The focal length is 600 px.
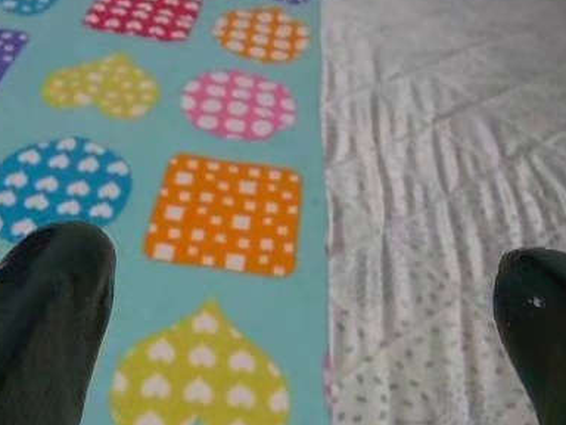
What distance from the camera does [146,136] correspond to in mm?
619

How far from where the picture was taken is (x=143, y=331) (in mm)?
461

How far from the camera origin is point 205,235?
539 millimetres

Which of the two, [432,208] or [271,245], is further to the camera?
[432,208]

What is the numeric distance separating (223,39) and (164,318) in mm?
429

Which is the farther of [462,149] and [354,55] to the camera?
[354,55]

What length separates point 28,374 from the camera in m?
0.067

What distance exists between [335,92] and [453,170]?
0.174 m

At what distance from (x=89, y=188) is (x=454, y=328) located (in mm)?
352

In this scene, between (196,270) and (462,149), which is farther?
(462,149)

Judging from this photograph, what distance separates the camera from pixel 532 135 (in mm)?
748

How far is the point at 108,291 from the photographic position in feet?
0.322

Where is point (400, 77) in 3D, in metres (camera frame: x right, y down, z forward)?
(0.153, -0.176, 0.791)

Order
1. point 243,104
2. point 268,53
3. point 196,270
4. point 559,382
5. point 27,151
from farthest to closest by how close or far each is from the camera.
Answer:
point 268,53
point 243,104
point 27,151
point 196,270
point 559,382

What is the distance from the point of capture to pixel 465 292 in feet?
1.800

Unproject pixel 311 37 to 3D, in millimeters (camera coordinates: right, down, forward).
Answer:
(39, -236, 817)

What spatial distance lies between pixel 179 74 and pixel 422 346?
0.414m

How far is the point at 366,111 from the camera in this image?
0.723 metres

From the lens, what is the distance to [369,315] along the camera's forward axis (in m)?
0.513

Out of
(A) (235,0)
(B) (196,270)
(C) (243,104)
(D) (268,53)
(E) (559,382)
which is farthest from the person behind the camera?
(A) (235,0)

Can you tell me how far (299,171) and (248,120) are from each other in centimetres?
9.3

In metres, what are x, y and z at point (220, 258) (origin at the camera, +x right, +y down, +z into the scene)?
(-0.055, 0.040, 0.524)

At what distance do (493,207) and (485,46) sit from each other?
1.163 ft
